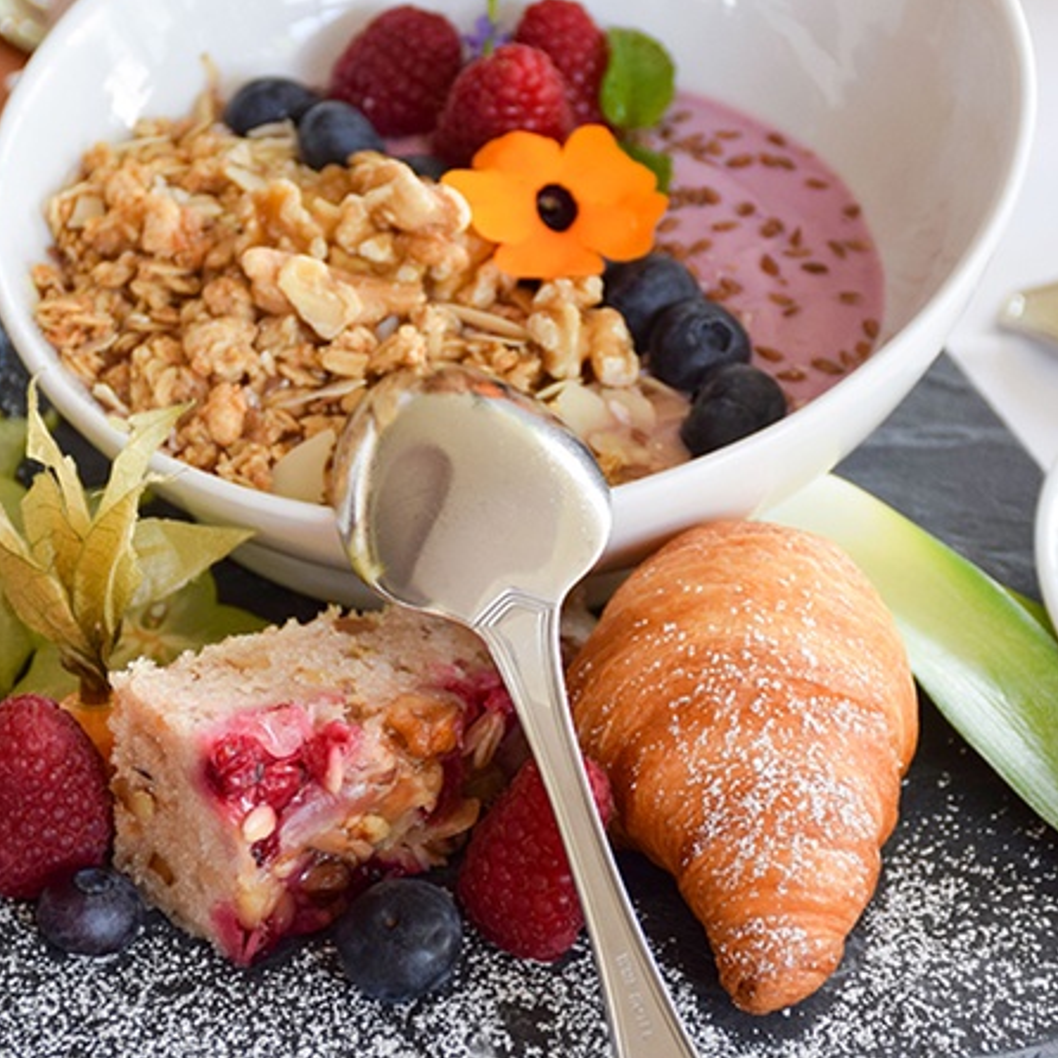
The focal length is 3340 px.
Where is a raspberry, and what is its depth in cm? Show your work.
Location: (525, 869)
Edges: (513, 954), (537, 767)
Apparent size = √((537 - 513)² + (954 - 767)²) = 189 px
Actual size ≈ 2.6 cm
Distance from the camera = focal length · actual size / apparent size = 3340 · 2.6 / 189 = 45.9 cm
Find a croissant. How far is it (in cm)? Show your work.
Location: (753, 741)
Edges: (719, 523), (795, 1002)
Apparent size = √((795 - 719)² + (1002 - 523)²) = 485 px
Actual size ≈ 6.8 cm
Distance from the camera = focal length · actual size / apparent size = 3340 · 6.8 / 485 = 46.8 cm
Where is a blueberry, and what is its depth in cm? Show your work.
Location: (399, 938)
Edges: (347, 976), (451, 897)
Apparent size = √((451 - 347)² + (976 - 897)²) = 131 px
Actual size ≈ 1.8 cm
Distance from the camera = focal length · actual size / apparent size = 3340 · 1.8 / 131 = 45.9 cm
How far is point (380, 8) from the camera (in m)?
0.616
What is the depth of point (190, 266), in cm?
54.2
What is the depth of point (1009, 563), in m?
0.534
